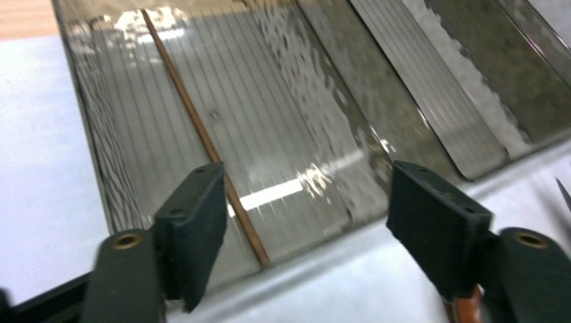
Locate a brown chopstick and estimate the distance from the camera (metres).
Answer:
(202,135), 0.236 metres

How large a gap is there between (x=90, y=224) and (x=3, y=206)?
55 millimetres

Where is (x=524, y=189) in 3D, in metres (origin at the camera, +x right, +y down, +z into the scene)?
(0.237, 0.027, 0.288)

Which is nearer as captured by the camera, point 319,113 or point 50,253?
point 50,253

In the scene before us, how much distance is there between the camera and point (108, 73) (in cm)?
24.1

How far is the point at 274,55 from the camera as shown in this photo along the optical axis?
0.925 ft

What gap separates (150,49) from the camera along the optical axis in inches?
10.17

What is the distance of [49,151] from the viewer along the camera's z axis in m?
0.211

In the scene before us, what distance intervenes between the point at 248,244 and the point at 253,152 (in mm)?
73

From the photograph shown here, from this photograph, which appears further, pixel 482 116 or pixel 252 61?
pixel 482 116

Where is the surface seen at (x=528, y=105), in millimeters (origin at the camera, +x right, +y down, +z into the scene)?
(243, -56, 290)

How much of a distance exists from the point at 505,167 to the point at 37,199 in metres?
0.404

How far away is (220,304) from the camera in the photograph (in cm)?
19.6

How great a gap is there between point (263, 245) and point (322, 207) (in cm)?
5.6

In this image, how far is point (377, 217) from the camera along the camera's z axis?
0.244 meters

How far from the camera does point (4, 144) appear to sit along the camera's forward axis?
0.679ft

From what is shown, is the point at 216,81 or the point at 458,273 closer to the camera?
the point at 458,273

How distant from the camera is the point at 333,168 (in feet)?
0.818
